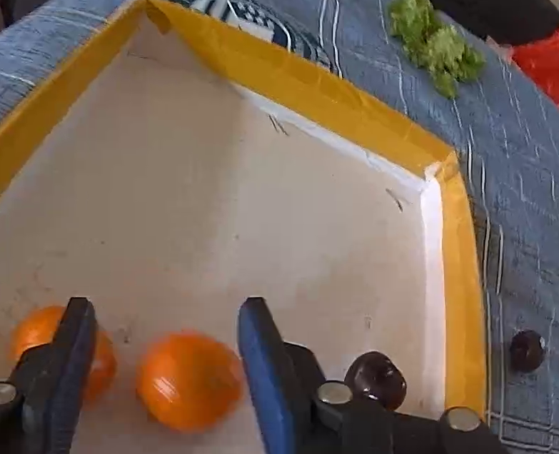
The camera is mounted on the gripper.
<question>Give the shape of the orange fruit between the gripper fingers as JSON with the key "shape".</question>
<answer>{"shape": "round"}</answer>
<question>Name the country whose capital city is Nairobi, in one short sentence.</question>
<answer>Nairobi is the capital of Kenya.</answer>
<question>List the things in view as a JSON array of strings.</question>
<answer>["shallow box with yellow edges", "two round orange fruits", "two dark round fruits", "blue cloth with pale lines", "green leafy piece", "red item", "black item", "black gripper fingers"]</answer>
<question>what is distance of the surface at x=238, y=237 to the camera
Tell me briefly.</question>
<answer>Estimated at 21 cm.</answer>
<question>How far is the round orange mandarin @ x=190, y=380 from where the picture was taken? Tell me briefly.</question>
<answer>Roughly 13 cm.</answer>
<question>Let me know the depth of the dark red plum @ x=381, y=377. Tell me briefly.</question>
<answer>Maybe 17 cm.</answer>
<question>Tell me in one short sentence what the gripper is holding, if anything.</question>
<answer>The gripper does not appear to be holding anything; its fingers are open.</answer>
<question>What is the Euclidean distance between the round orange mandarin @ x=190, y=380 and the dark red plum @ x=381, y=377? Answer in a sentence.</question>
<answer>That's roughly 9 cm.</answer>
